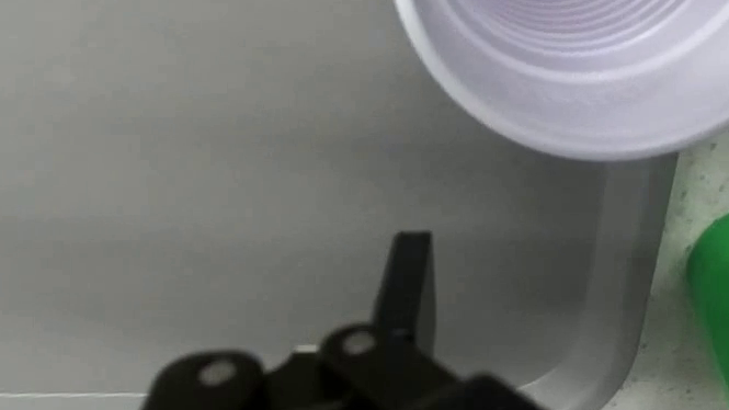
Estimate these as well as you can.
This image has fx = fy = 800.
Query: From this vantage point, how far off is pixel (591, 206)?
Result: 29.7 centimeters
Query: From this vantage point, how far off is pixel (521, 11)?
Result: 22.4 centimeters
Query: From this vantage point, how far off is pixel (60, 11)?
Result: 27.3 centimeters
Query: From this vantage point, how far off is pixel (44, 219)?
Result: 30.8 centimeters
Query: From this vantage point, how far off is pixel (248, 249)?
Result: 31.1 centimeters
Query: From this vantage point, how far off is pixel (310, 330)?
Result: 32.7 centimeters
